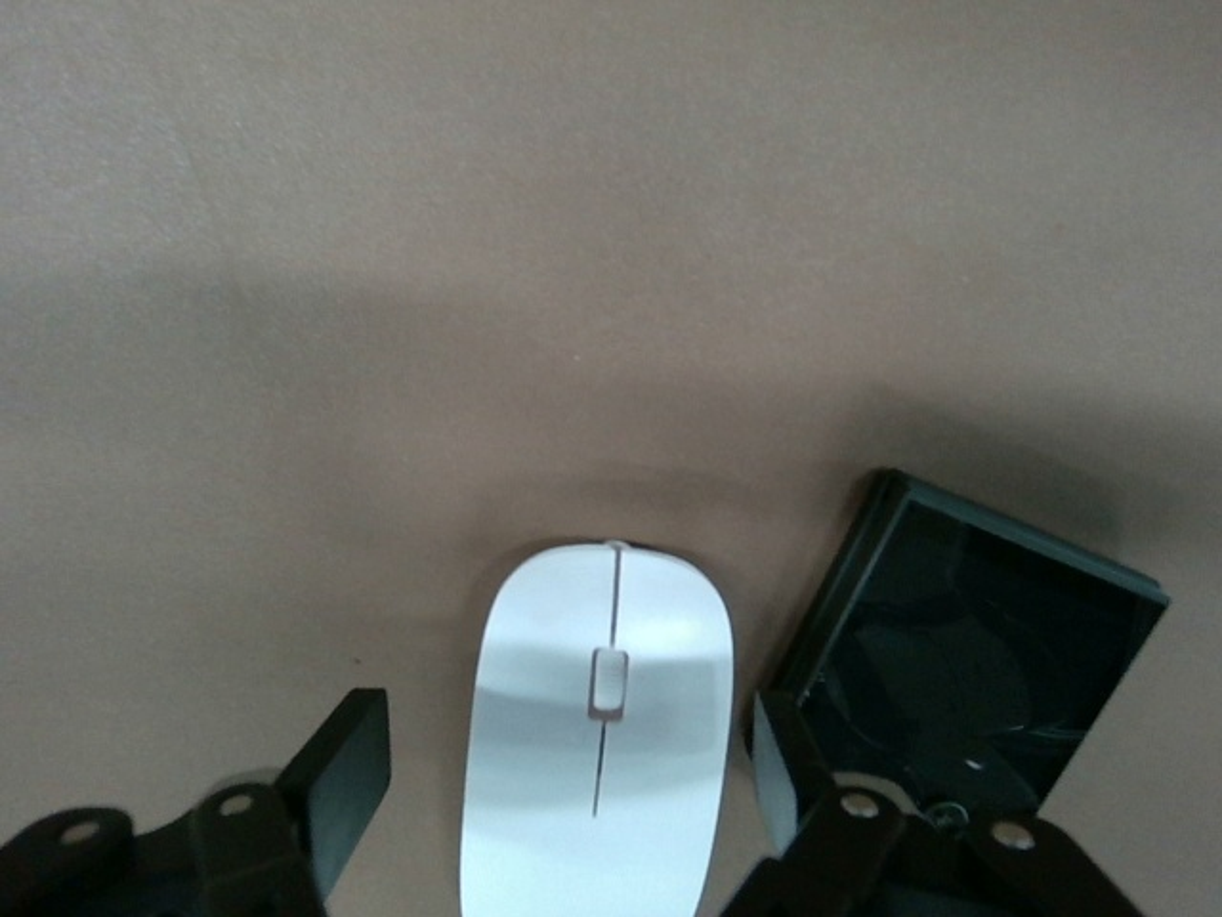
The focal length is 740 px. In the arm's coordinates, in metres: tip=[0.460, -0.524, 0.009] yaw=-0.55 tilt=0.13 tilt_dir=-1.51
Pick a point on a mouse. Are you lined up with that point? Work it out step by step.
Mouse: at (604, 673)
Going straight down, the gripper lands at: (570, 746)
Gap right in the picture ~ 0.007 m
Gap up in the picture ~ 0.021 m
Picture right, in the arm's axes = (cos(yaw), sin(yaw)) = (cos(-0.55), sin(-0.55)) = (0.853, -0.523)
Picture up, in the arm's axes = (-sin(yaw), cos(yaw)) = (0.523, 0.853)
Move = gap right * picture right + gap up * picture up = 0.007 * (0.853, -0.523) + 0.021 * (0.523, 0.853) = (0.017, 0.014) m
Target = tip + move = (0.460, -0.524) + (0.017, 0.014) = (0.477, -0.510) m
Length of the move = sqrt(0.017**2 + 0.014**2) = 0.022 m
Lined up (within 0.02 m)? 0.022 >= 0.02, so no
